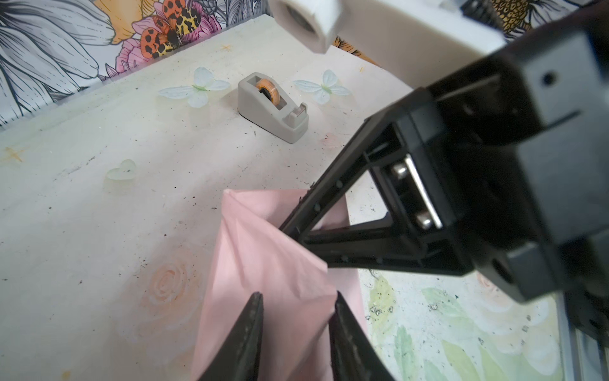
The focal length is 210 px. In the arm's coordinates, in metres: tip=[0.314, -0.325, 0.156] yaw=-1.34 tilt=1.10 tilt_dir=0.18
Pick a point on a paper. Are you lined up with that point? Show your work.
Paper: pixel (264, 264)
Where the gripper would land, going straight down: (295, 307)
Offset right in the image: about -0.014 m
Offset up in the image: about 0.018 m
Image right, in the arm's axes = (cos(yaw), sin(yaw)) = (cos(-1.34), sin(-1.34)) = (0.229, -0.973)
Image up, in the arm's axes = (-sin(yaw), cos(yaw)) = (0.973, 0.229)
Move = offset right * image right + offset up * image up = -0.014 * (0.229, -0.973) + 0.018 * (0.973, 0.229) = (0.014, 0.018) m
New position = tip + move = (0.314, -0.325) + (0.014, 0.018) = (0.328, -0.307) m
Length of the move = sqrt(0.014^2 + 0.018^2) = 0.023 m
Lined up (within 0.02 m)? 0.023 >= 0.02, so no
